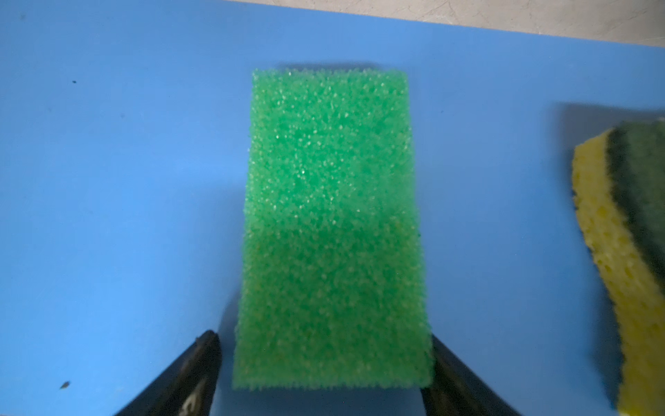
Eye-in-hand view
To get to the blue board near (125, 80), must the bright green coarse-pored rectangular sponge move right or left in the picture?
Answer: left
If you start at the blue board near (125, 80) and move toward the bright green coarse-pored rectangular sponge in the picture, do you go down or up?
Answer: down
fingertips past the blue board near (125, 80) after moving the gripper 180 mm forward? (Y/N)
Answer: Y
